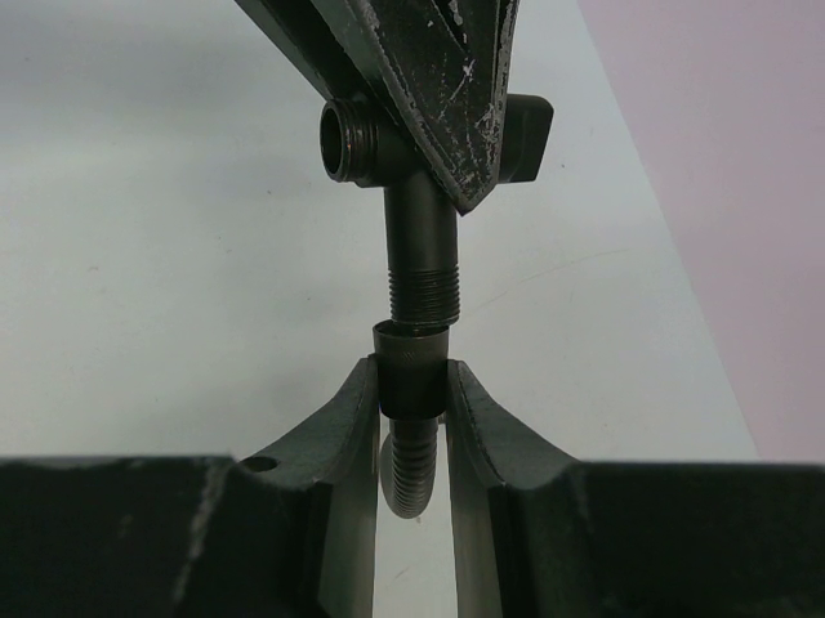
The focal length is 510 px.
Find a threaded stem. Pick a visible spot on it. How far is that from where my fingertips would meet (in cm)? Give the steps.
Where the fingertips would meet: pixel (414, 369), depth: about 14.9 cm
Threaded stem: pixel (426, 299), depth: about 13.6 cm
Forward = object depth - fingertip depth = 13.6 - 14.9 = -1.3 cm
Right of the fingertips: about 0.3 cm
Down from the fingertips: about -2.0 cm
Total distance = sqrt(forward^2 + right^2 + down^2) = sqrt((-1.3)^2 + 0.3^2 + (-2.0)^2) = 2.4 cm
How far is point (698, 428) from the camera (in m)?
0.540
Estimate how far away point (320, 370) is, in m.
0.349
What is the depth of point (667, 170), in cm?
58.9
